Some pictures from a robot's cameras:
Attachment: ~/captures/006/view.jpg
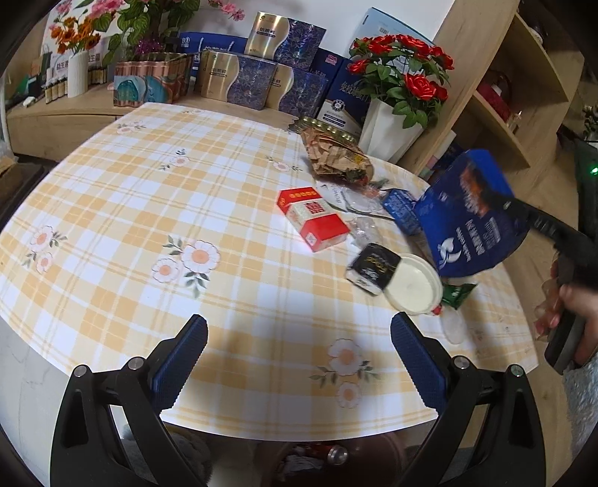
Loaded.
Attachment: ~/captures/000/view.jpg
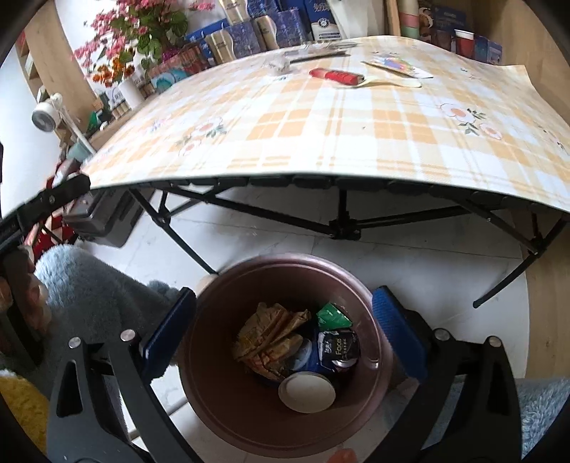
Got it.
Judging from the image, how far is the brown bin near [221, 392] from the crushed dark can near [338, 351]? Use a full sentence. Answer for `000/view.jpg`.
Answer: distance from the brown bin near [221, 392] to the crushed dark can near [338, 351] is roughly 7.5 inches
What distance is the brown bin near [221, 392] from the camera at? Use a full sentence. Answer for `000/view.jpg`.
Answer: The distance between the camera and the brown bin near [221, 392] comes out to 9.4 inches.
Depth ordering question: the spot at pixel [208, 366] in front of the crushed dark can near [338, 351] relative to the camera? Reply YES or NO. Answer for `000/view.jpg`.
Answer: YES
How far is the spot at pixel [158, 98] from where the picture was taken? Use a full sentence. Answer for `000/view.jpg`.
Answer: The depth of the spot at pixel [158, 98] is 19.9 inches.
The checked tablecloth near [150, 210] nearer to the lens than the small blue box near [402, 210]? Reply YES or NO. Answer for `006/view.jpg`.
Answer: YES
